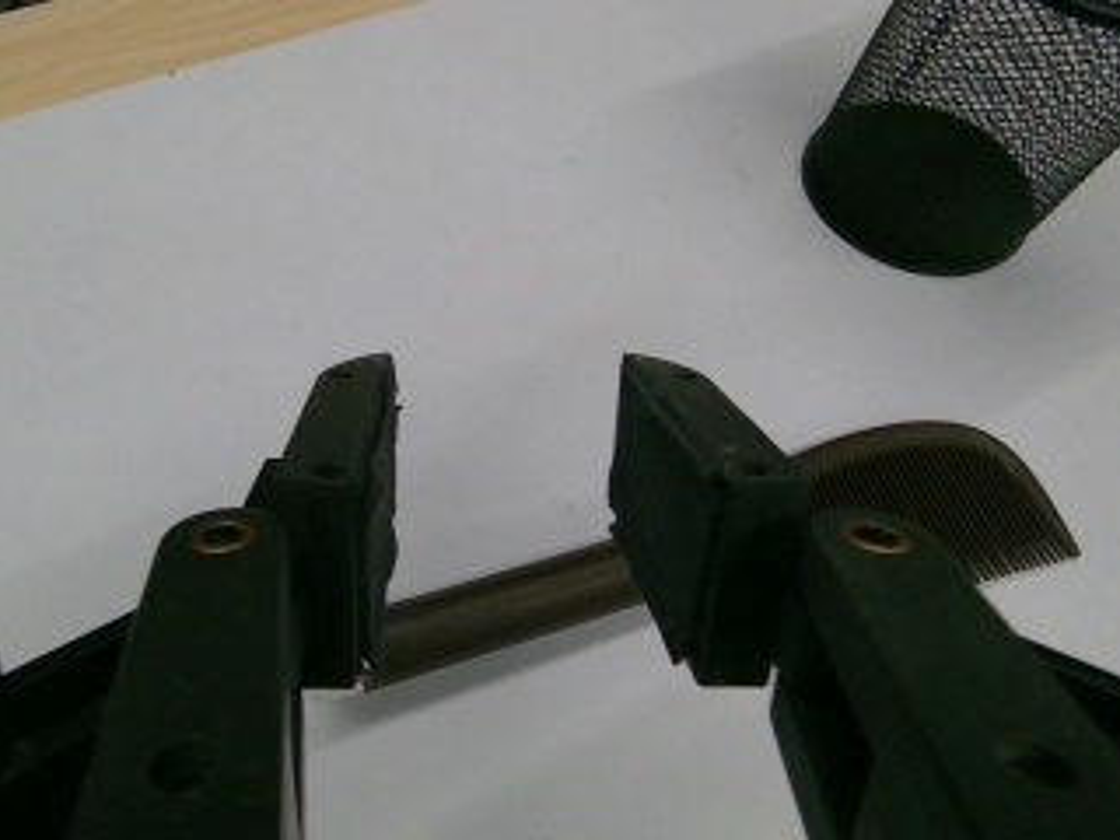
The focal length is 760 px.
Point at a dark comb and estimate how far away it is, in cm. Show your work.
Position in the image: (925, 470)
Edge pixels: (835, 441), (1074, 548)
Apparent size = √((1074 - 835)² + (548 - 441)²) = 262 px
Real size ≈ 7.6 cm
Depth = focal length · real size / apparent size = 760 · 7.6 / 262 = 22.0 cm
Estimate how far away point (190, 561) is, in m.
0.07
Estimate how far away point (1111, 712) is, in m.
0.07
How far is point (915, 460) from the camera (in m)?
0.23
